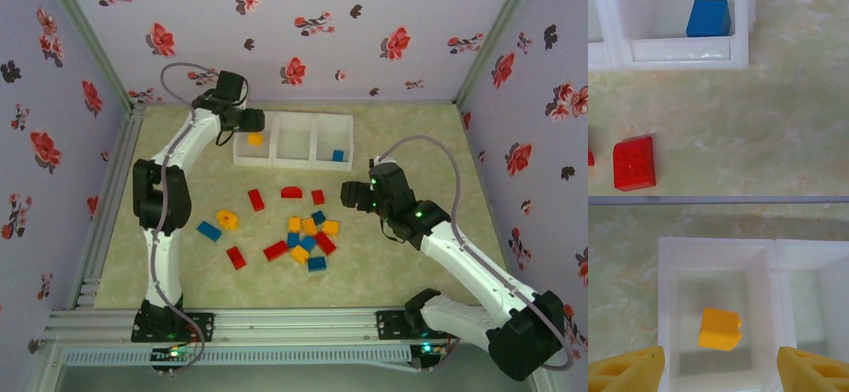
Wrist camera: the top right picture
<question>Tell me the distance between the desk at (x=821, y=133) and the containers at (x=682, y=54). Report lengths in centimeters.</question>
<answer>Looks like 13.7 centimeters.</answer>
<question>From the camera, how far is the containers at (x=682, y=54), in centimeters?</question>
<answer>Its depth is about 28.5 centimeters.</answer>
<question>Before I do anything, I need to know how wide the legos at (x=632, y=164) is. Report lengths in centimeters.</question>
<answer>About 3.6 centimeters across.</answer>
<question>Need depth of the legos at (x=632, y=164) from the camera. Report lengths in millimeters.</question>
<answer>Somewhere near 278 millimeters.</answer>
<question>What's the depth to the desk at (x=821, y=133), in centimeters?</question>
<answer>The camera is 26.8 centimeters from the desk at (x=821, y=133).</answer>
